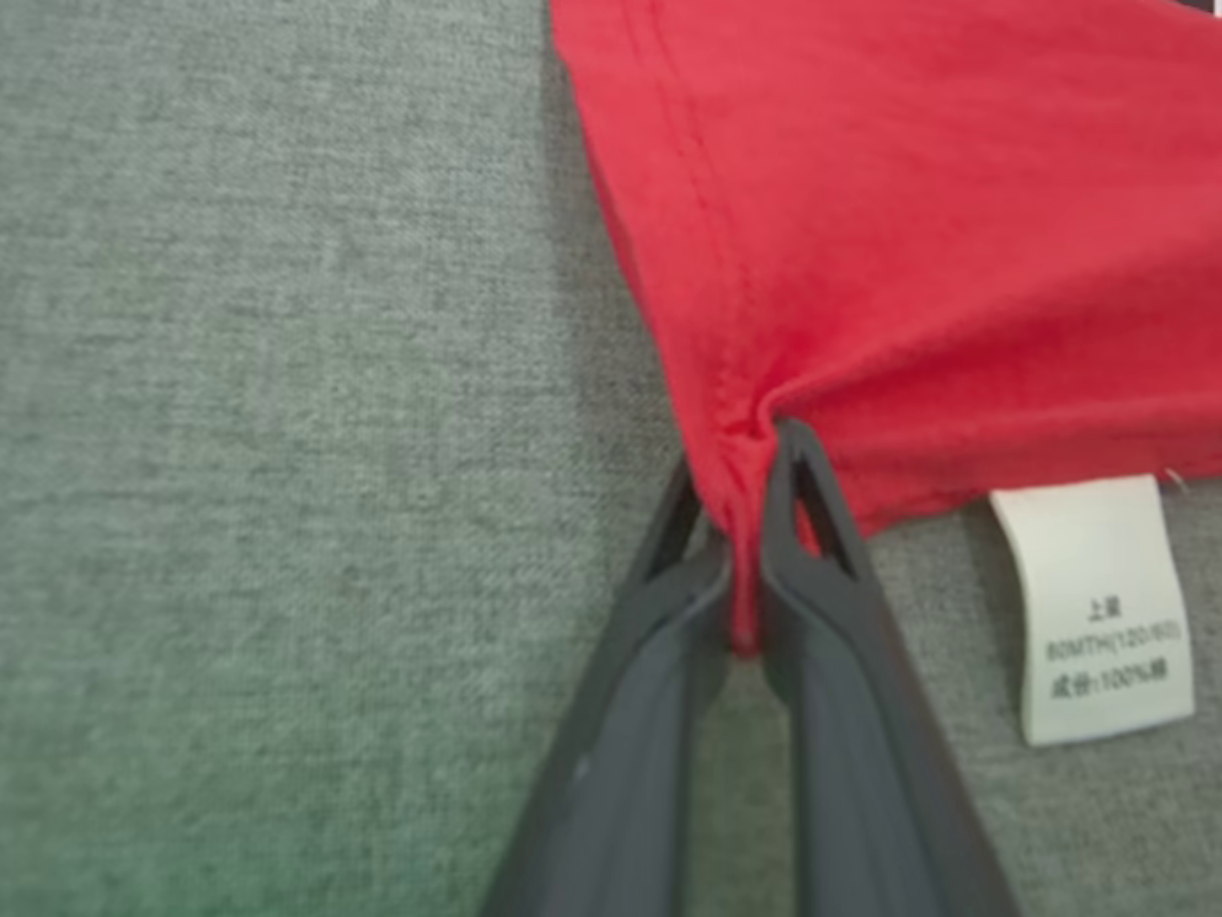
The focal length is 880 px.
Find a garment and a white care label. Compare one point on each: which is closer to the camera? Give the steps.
Garment: at (1110, 180), depth ≈ 16.2 cm
White care label: at (1110, 642), depth ≈ 10.9 cm
Comparison: 10.9 < 16.2
Answer: white care label
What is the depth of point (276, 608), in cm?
9.0
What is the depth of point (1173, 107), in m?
0.180
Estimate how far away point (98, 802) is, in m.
0.077
